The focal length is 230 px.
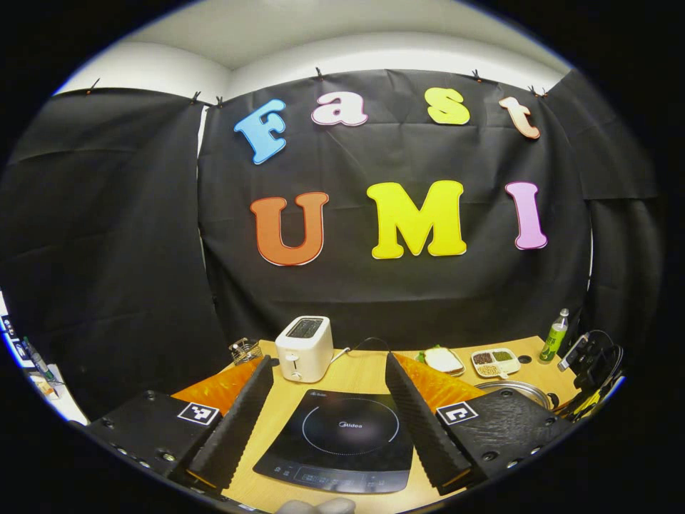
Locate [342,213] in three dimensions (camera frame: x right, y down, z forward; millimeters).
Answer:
(2, -168, 768)

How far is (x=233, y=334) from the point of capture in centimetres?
88.6

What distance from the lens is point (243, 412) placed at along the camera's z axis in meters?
0.08

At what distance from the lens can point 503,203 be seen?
646 millimetres

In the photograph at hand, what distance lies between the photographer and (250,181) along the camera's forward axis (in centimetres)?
81.0

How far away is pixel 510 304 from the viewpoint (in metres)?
0.67

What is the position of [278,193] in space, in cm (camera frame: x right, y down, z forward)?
(-23.8, -27.2, 80.0)

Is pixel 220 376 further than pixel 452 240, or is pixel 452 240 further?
pixel 452 240

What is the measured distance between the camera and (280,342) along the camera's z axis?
52.5cm

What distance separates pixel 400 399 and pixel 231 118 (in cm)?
122.5

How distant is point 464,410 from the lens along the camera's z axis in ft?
0.20

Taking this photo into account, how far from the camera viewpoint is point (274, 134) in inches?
30.79

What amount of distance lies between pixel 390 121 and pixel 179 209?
2.982 ft

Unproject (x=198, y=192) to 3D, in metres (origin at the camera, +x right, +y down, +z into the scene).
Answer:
(-0.652, -0.337, 0.851)

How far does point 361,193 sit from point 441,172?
300 millimetres

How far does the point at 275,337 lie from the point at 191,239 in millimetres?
575

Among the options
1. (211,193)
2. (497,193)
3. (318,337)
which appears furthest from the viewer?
(211,193)

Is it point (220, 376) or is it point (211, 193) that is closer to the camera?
point (220, 376)

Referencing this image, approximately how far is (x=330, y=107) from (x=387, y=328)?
997mm

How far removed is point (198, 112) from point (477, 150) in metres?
1.27

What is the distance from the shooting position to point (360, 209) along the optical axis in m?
0.76

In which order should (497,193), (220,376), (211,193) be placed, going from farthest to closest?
(211,193), (497,193), (220,376)

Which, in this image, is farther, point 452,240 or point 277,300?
point 277,300
